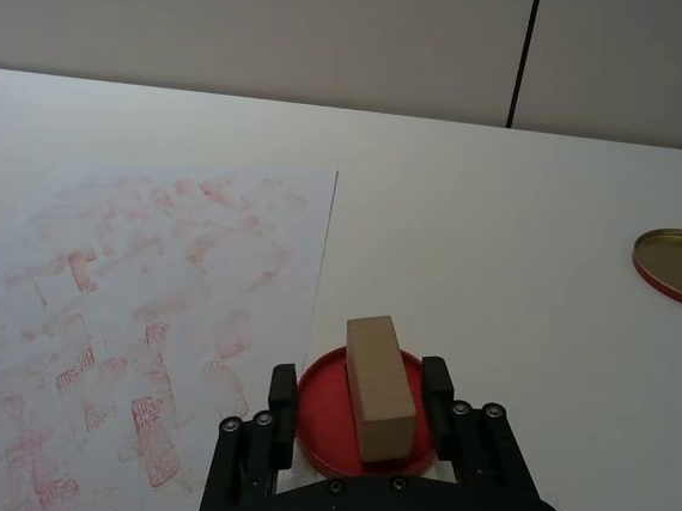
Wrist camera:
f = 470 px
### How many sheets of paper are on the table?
There is one sheet of paper on the table.

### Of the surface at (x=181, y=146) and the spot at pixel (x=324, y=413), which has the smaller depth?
I'd say the spot at pixel (x=324, y=413).

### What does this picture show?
A black gripper is positioned around a wooden block resting on a round red object on a white table, with a sheet of paper covered in reddish marks to the left and a round lid-like object at the right edge.

